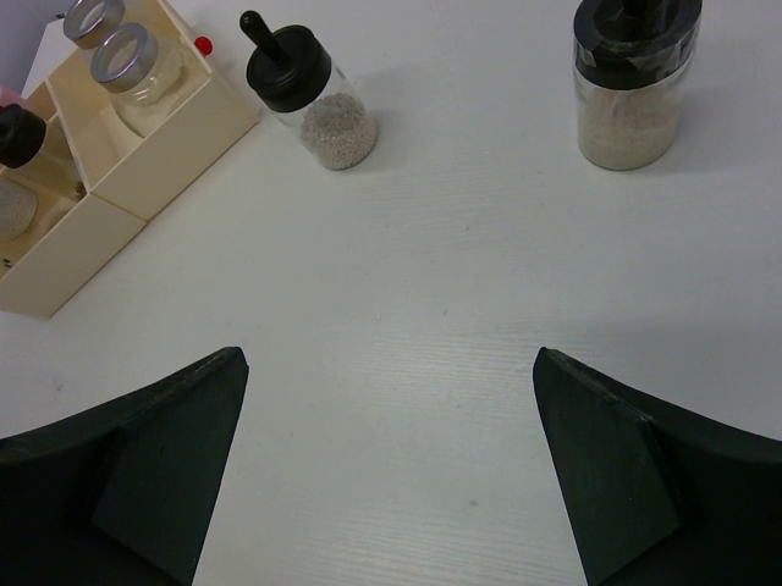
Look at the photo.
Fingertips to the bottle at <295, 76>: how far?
approx. 0.266 m
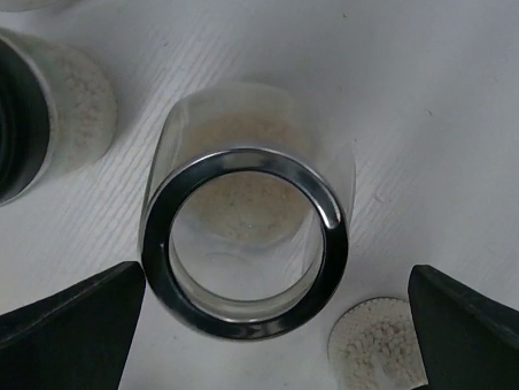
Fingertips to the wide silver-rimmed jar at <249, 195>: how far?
approx. 0.103 m
